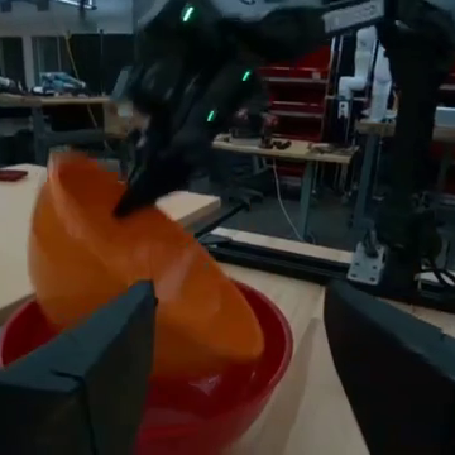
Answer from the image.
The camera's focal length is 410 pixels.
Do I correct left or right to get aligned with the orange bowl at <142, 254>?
Going by the photo, left.
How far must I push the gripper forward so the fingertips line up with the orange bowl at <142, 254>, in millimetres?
Estimated 282 mm.
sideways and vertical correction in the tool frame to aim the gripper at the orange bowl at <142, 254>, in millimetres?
Shift 80 mm left and 106 mm down.
